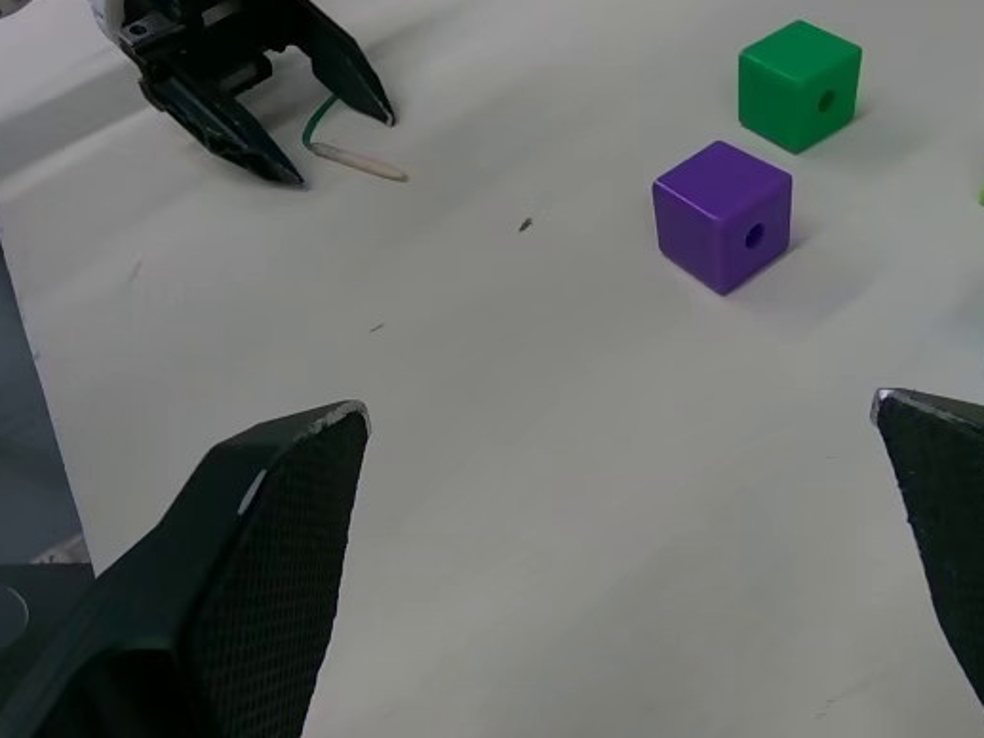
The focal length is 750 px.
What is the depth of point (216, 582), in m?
0.060
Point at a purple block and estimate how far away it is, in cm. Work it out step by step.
Position in the image: (724, 206)
Edges: (667, 254), (783, 171)
Apparent size = √((783 - 667)² + (254 - 171)²) = 143 px
True size ≈ 4.2 cm
Depth = focal length × true size / apparent size = 750 × 4.2 / 143 = 22.0 cm
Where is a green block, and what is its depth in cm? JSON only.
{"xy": [800, 77], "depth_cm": 23.7}
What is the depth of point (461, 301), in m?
0.243
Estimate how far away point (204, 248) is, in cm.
29.2
